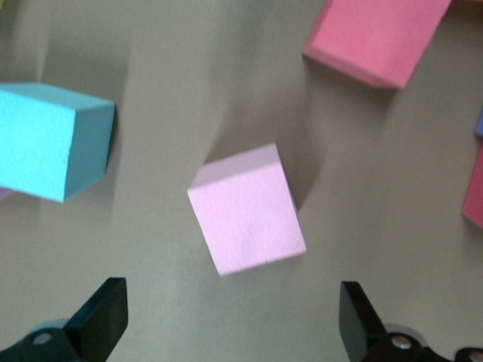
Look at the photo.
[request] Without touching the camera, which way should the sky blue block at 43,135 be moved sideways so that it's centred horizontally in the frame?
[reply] right
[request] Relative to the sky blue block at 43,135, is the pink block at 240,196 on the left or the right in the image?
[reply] right
